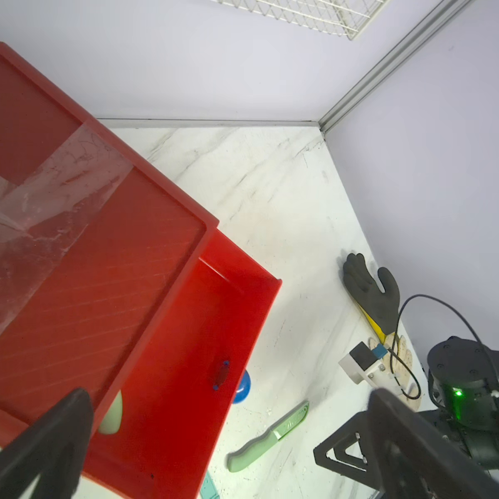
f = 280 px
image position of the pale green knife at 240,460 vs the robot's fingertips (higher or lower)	lower
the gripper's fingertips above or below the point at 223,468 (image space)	above
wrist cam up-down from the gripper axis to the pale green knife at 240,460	0.352 metres down
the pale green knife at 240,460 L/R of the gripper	right
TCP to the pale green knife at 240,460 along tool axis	0.168 metres
